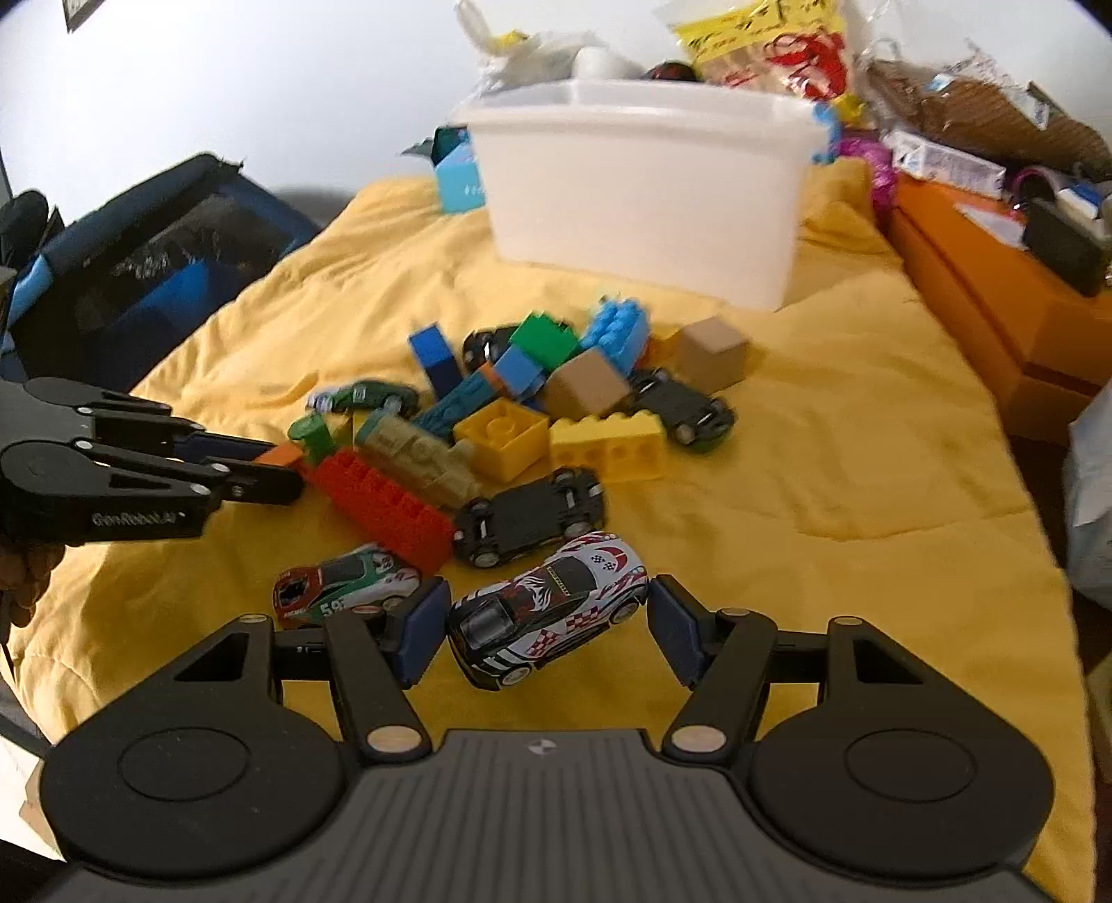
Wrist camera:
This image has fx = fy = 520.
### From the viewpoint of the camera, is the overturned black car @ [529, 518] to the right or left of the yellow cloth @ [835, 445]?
left

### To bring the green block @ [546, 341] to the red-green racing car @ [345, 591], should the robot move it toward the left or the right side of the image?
left

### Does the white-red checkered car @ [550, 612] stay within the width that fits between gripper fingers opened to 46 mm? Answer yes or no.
yes

